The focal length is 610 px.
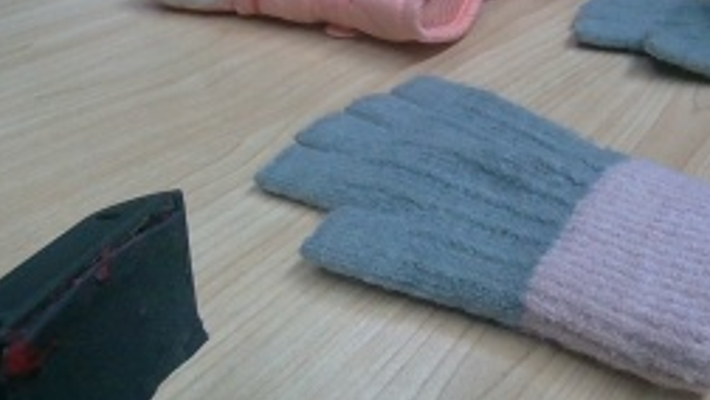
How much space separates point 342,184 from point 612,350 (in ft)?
0.32

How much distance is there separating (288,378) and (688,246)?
10.8 centimetres

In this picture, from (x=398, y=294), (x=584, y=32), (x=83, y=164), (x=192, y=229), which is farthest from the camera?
(x=584, y=32)

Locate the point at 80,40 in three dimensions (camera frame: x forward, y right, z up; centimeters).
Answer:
(32.4, -13.7, 8.0)

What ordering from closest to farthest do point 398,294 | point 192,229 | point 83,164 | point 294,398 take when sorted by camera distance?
point 294,398 < point 398,294 < point 192,229 < point 83,164

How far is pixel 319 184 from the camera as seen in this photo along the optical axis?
0.664ft

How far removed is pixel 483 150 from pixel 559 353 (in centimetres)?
7.9

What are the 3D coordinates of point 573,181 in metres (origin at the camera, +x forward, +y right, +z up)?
(0.182, 0.067, 0.006)

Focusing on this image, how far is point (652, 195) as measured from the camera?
169 mm

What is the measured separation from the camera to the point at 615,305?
5.58 inches

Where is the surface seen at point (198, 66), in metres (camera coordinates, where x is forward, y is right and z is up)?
(0.295, -0.072, 0.063)

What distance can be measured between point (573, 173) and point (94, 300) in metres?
0.15

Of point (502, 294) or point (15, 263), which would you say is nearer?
point (502, 294)

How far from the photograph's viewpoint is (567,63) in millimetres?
282

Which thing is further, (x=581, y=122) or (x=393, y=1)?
(x=393, y=1)

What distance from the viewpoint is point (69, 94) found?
277 mm

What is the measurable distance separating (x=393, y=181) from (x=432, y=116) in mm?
44

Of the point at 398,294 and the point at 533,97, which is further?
the point at 533,97

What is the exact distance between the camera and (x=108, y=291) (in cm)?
7.4

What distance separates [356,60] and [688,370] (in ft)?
0.69

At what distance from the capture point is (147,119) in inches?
10.10

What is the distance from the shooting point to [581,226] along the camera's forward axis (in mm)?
163

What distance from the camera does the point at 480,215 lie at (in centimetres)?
17.8
